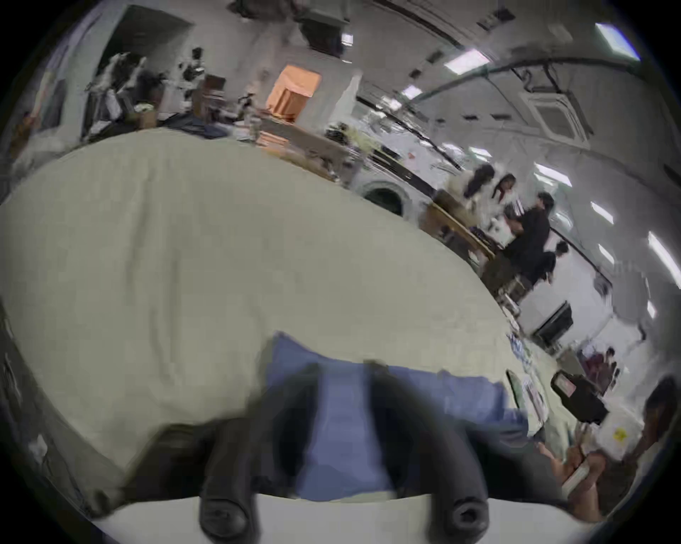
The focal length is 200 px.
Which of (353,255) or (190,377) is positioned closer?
(190,377)

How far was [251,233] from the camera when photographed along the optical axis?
33.0cm

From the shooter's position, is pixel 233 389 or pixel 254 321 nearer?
pixel 233 389

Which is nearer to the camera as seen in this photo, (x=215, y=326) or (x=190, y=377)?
(x=190, y=377)

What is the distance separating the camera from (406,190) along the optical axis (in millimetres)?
1321

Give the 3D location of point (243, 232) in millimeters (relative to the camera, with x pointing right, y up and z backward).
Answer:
(-169, 71, -320)

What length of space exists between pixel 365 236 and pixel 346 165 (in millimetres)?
1086

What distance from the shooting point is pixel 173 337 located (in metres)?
0.15

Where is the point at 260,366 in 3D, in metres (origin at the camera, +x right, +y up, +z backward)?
(-0.081, -0.094, -0.179)

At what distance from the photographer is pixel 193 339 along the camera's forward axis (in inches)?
6.23

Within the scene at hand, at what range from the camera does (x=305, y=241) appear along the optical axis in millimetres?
397

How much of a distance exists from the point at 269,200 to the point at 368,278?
0.31m

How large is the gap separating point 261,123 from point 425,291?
148.2cm

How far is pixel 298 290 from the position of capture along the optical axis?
0.29 metres

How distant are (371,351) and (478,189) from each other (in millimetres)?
2338

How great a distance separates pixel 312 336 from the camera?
240 mm

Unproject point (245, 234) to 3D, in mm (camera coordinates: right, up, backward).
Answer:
(-164, 65, -319)

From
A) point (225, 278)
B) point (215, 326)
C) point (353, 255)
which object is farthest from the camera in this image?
point (353, 255)

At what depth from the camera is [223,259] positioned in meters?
0.25

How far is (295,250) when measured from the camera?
35.7 cm

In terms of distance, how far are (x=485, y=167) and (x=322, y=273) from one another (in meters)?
2.44

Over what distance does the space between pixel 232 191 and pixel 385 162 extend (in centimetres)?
113.7

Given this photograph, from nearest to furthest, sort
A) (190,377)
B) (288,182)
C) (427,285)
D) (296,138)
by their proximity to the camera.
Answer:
(190,377) → (427,285) → (288,182) → (296,138)
